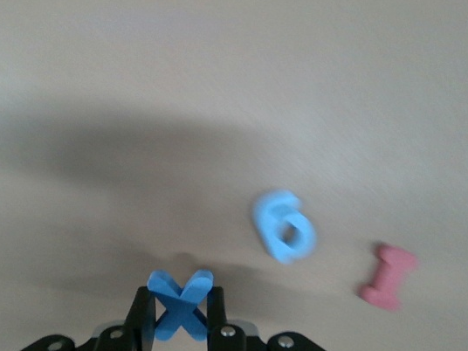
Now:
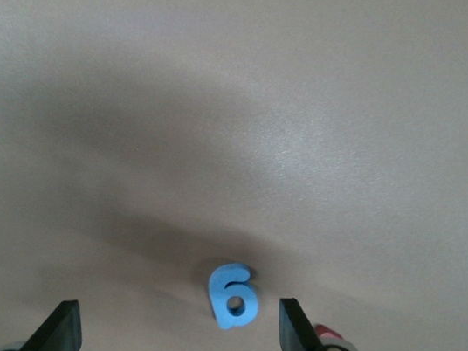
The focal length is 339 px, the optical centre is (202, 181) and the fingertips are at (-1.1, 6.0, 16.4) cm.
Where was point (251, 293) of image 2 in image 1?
[305, 220]
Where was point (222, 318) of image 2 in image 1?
[278, 251]
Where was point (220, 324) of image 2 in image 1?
[278, 258]
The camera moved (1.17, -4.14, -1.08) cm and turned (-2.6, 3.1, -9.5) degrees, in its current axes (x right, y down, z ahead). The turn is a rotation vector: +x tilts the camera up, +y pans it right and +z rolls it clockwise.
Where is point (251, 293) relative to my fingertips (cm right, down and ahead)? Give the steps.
Same point in image 1: (305, 220)
Lens distortion: small
With the camera's turn undone = (305, 220) rotated by (2.6, -3.1, 9.5) degrees = (278, 219)
Parallax in y = 219 - 293 = -74 px
Pixels from centre = 219 - 181 = 38 px
Depth = (focal length * move down - pixels from centre * move ahead) / parallax = (339 * (-4.14) - 38 * (-1.08)) / (-74) = (-1403.46 - (-41.04)) / (-74) = -1362.42 / (-74) = 18.4 cm
Right of the camera = (x - centre x) * depth / focal length = (251 - 202) * 18.4 / 339 = 2.7 cm
Down from the camera = (y - centre y) * depth / focal length = (293 - 181) * 18.4 / 339 = 6.1 cm
Offset = (right, down, depth) - fingertips = (2.7, 6.1, 18.4) - (-1.1, 6.0, 16.4) = (3.8, 0.1, 2.0) cm
Between the fingers? no
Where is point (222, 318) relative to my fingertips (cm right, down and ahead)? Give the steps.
Same point in image 1: (278, 251)
Lens distortion: small
With the camera's turn undone = (278, 251) rotated by (2.6, -3.1, 9.5) degrees = (247, 244)
Parallax in y = 244 - 318 = -74 px
Pixels from centre = 244 - 181 = 63 px
Depth = (focal length * move down - pixels from centre * move ahead) / parallax = (339 * (-4.14) - 63 * (-1.08)) / (-74) = (-1403.46 - (-68.04)) / (-74) = -1335.42 / (-74) = 18.0 cm
Right of the camera = (x - centre x) * depth / focal length = (222 - 202) * 18.0 / 339 = 1.1 cm
Down from the camera = (y - centre y) * depth / focal length = (318 - 181) * 18.0 / 339 = 7.3 cm
Offset = (right, down, depth) - fingertips = (1.1, 7.3, 18.0) - (-1.1, 6.0, 16.4) = (2.2, 1.3, 1.6) cm
Between the fingers? maybe
